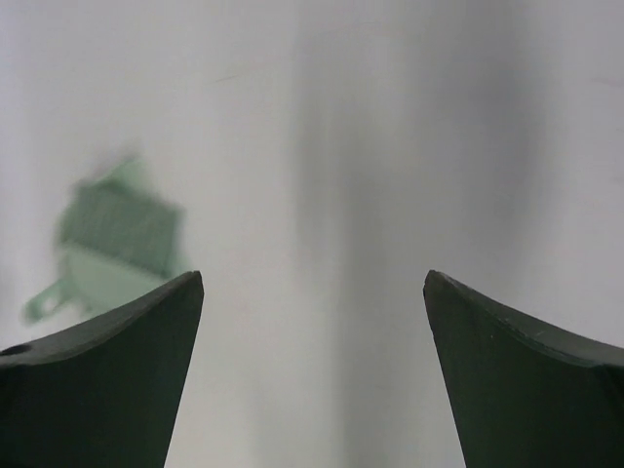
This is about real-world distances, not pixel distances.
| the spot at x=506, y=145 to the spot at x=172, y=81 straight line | 26.3 cm |
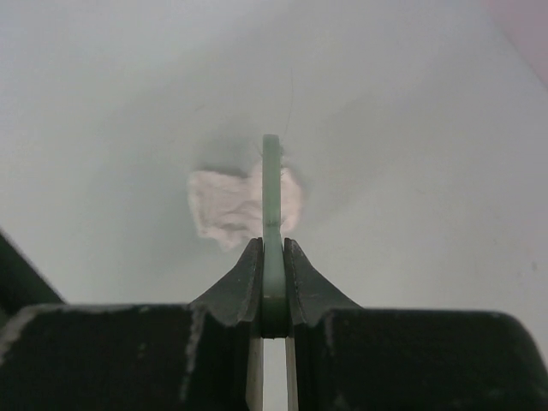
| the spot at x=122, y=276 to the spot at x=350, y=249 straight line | 25.8 cm |
